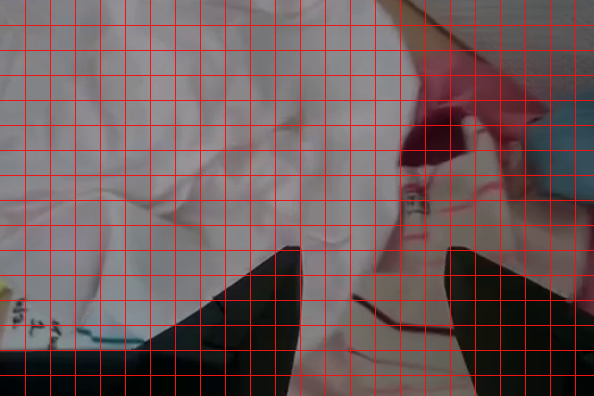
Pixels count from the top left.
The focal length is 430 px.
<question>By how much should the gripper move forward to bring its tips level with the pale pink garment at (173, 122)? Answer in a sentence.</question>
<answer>The pale pink garment at (173, 122) is 0.090m ahead.</answer>
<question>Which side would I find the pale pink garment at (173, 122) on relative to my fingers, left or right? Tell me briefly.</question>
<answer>My answer: left.</answer>
